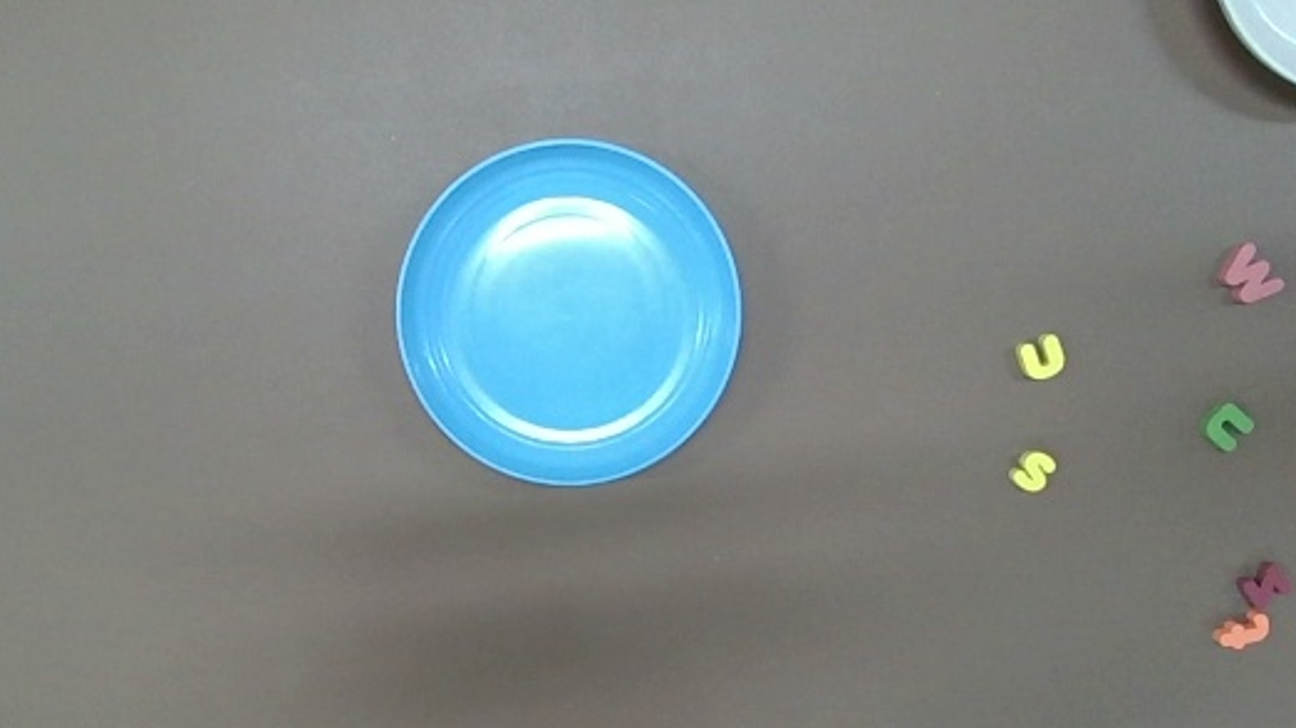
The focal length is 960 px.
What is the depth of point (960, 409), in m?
0.578
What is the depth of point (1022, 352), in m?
0.571
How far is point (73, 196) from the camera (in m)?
0.567
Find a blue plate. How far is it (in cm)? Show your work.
Pixel: (568, 310)
Opposite edges: (397, 313), (739, 313)
Span in the image = 739 − 397 = 342 px
Real span ≈ 19.6 cm
Depth = focal length × real span ÷ span in the image = 960 × 19.6 ÷ 342 = 55.0 cm
